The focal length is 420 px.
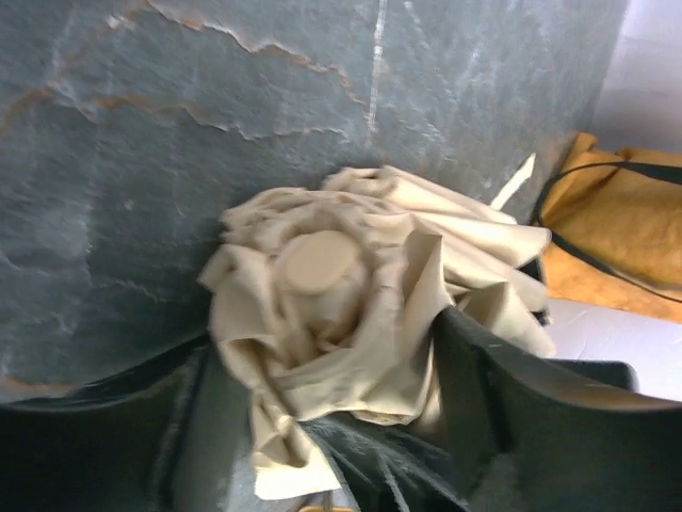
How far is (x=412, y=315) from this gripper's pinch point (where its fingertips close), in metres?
0.03

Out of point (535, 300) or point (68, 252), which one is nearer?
point (68, 252)

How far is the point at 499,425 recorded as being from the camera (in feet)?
0.27

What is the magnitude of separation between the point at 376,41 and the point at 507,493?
0.13 metres

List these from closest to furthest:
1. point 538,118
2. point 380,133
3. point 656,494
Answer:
point 656,494 → point 380,133 → point 538,118

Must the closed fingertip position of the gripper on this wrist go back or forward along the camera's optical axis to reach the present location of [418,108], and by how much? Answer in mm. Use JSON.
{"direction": "forward", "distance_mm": 35}

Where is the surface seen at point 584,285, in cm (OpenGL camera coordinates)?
(38.9, -4.6, -68.0)

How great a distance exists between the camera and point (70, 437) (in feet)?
0.17

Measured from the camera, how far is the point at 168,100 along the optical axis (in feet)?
0.30

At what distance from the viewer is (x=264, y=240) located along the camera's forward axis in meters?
0.12

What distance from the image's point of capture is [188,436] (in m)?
0.09

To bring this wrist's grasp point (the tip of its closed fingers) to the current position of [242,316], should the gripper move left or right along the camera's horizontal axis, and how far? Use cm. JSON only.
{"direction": "left", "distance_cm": 2.5}

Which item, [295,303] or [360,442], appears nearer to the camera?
[295,303]

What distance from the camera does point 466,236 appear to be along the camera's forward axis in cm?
17.4

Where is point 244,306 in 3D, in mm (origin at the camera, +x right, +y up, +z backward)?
(-27, -13, -108)

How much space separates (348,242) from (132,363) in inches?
2.75

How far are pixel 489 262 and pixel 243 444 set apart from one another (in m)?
0.14

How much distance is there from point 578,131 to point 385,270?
63.7 cm

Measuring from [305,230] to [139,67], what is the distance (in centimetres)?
5.9

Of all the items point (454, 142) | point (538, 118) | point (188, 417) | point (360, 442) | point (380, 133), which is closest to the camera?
point (188, 417)

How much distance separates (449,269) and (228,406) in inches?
3.52

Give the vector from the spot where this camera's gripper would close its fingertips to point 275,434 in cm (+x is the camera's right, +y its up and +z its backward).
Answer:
(-2.4, -4.5, -0.3)

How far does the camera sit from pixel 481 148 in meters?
0.28

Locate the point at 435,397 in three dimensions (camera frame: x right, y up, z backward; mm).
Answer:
(30, -48, -143)

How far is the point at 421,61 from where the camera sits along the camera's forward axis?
16.9 cm

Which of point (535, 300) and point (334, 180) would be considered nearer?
point (334, 180)

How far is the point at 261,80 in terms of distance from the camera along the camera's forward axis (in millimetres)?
109
